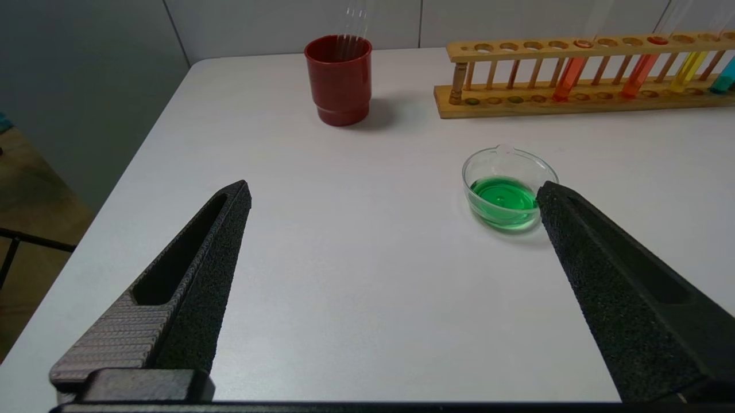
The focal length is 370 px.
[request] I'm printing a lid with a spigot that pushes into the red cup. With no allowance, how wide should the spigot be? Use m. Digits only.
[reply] 0.074
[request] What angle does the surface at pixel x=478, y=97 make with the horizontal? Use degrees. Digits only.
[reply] 1
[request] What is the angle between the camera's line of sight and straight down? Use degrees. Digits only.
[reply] 43
